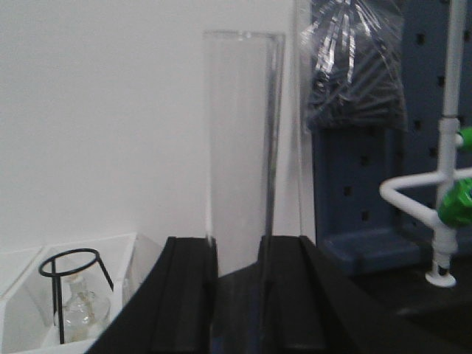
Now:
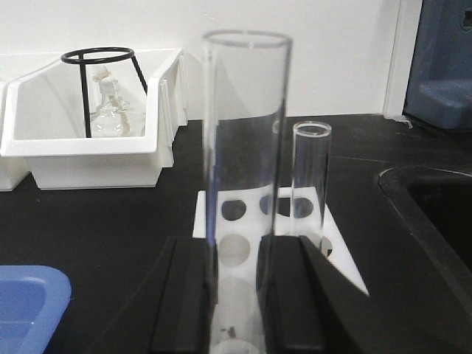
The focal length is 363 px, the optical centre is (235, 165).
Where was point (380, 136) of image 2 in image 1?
hidden
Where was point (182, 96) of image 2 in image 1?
[138, 272]
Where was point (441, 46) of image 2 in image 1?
[332, 211]
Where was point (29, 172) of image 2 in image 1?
out of view
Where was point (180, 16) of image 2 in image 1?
[133, 208]
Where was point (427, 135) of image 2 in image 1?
hidden
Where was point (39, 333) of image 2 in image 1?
out of view
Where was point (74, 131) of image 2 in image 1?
[44, 323]
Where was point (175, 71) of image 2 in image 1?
[132, 257]
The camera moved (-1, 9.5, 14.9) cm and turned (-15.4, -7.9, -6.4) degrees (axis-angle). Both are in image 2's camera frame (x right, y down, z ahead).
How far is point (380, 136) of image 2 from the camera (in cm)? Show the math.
Match in image 1: hidden, so can't triangulate
Depth ≈ 50.5 cm
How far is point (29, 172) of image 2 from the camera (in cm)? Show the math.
Match in image 1: out of view, so can't triangulate
Depth ≈ 43.7 cm
